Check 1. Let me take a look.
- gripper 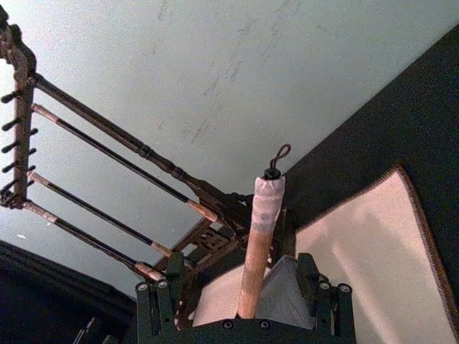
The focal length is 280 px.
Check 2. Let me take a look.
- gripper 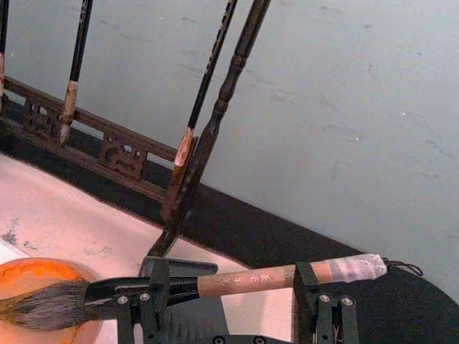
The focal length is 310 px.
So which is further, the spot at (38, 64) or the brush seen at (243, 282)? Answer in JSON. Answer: {"answer": "spot at (38, 64)"}
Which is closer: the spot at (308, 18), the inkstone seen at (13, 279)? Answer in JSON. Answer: {"answer": "inkstone seen at (13, 279)"}
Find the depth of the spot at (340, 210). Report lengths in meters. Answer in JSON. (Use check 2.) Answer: {"answer_m": 0.472}
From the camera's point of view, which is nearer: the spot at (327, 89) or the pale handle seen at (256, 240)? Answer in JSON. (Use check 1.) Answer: {"answer": "pale handle seen at (256, 240)"}
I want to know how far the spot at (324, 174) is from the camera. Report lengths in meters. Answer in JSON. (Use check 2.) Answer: {"answer_m": 0.459}
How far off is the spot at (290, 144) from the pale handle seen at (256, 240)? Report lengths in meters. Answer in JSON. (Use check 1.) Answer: {"answer_m": 0.313}
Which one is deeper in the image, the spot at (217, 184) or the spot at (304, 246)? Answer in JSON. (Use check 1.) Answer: {"answer": "spot at (217, 184)"}
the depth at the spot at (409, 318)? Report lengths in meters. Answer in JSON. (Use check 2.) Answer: {"answer_m": 0.381}
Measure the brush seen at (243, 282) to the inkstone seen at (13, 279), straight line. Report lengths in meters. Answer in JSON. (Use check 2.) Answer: {"answer_m": 0.170}
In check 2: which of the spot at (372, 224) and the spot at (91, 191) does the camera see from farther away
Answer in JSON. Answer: {"answer": "spot at (372, 224)"}
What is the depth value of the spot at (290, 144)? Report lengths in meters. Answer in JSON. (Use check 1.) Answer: {"answer_m": 0.449}
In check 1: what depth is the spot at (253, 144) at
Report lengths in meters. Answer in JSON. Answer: {"answer_m": 0.467}
